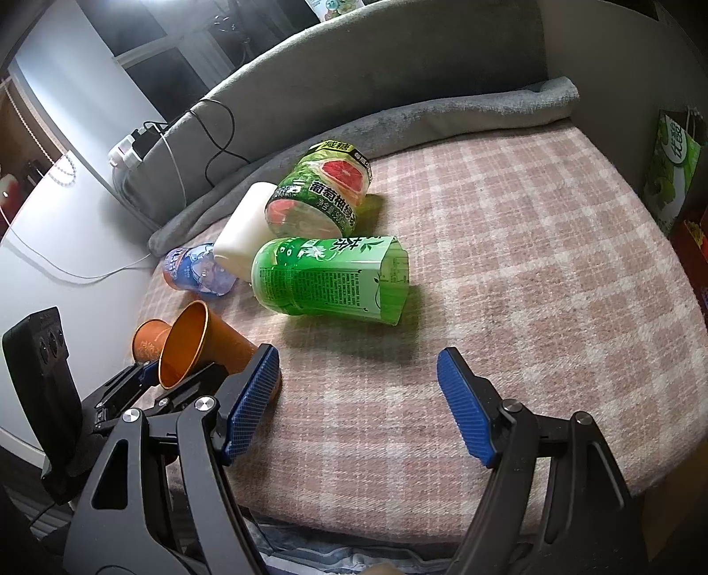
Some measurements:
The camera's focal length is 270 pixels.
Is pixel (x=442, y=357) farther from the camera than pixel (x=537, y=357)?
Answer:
no
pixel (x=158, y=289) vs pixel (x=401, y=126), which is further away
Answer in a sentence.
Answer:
Pixel (x=158, y=289) is further away.
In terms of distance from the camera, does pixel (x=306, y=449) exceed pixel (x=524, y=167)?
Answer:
no
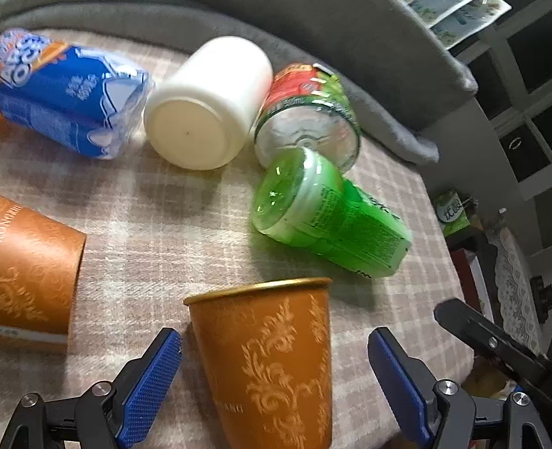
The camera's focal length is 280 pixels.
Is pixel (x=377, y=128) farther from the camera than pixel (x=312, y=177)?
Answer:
yes
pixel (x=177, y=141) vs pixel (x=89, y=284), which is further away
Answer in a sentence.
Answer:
Pixel (x=177, y=141) is further away.
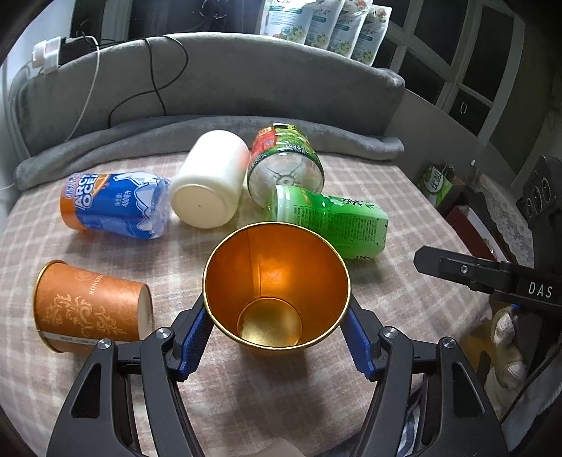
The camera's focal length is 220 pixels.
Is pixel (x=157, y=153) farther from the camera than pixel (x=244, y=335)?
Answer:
yes
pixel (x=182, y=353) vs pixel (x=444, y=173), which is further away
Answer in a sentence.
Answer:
Pixel (x=444, y=173) is further away.
